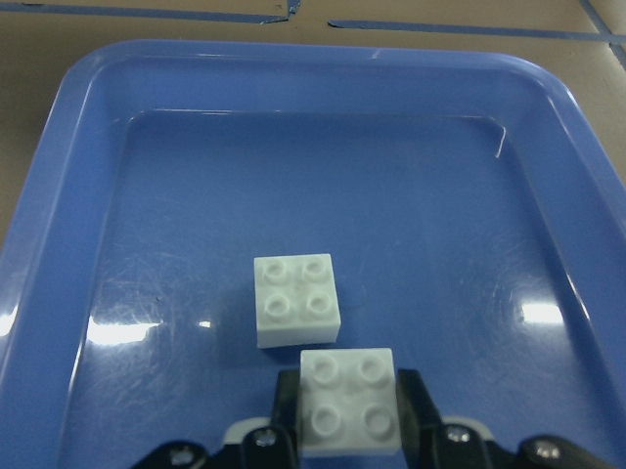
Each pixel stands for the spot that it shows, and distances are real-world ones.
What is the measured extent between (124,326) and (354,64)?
17.3 centimetres

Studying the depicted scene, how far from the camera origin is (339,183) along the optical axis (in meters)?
0.235

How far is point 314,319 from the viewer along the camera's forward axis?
17.4 centimetres

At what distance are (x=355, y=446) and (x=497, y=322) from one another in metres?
0.094

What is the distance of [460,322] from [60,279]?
6.49 inches

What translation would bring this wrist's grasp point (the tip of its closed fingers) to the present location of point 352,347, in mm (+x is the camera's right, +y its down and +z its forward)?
(3, -12, 27)

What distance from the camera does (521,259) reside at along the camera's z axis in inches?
8.68

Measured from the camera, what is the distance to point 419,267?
212mm

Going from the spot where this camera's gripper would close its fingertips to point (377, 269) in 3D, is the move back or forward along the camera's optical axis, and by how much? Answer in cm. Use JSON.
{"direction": "forward", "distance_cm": 4.8}

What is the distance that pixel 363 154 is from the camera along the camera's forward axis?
0.813 feet

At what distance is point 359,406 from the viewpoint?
5.74 inches

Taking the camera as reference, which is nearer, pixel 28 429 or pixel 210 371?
pixel 28 429

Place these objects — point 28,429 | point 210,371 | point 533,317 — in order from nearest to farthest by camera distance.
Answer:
point 28,429 → point 210,371 → point 533,317

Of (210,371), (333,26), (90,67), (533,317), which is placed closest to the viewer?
(210,371)

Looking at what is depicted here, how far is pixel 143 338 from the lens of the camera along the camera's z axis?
0.590 ft

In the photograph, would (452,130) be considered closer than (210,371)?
No

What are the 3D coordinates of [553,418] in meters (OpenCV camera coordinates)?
(0.094, 0.072, 0.179)

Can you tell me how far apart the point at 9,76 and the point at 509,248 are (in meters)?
0.285

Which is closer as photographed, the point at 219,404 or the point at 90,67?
the point at 219,404

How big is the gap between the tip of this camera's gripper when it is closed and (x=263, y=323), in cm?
4.1

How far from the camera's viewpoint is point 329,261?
187 mm

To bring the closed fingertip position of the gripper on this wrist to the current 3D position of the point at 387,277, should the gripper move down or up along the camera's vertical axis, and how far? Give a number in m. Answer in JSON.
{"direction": "up", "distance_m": 0.039}

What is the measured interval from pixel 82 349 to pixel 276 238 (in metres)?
0.091

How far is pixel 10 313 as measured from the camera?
0.505 ft

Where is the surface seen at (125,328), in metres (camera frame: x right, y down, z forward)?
(-0.076, 0.037, 0.182)

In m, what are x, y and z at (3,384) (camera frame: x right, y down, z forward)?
(-0.098, 0.047, 0.143)

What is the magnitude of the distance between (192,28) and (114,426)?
24.3 cm
